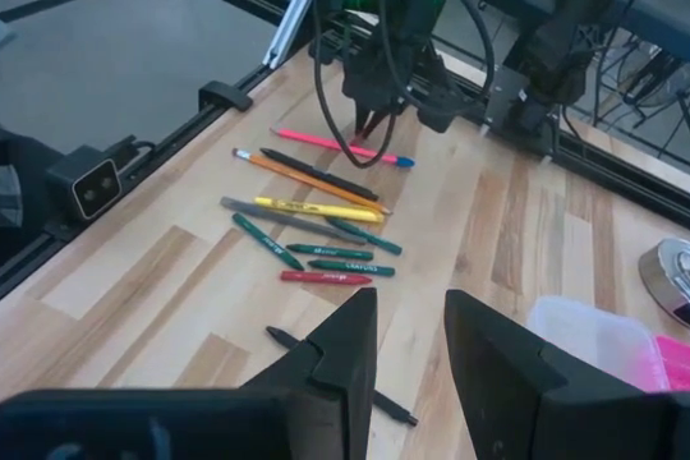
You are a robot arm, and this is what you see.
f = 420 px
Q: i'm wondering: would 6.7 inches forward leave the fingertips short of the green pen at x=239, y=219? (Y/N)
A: Y.
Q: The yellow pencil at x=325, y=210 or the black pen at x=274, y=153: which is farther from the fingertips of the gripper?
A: black pen
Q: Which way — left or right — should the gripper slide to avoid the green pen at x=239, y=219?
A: right
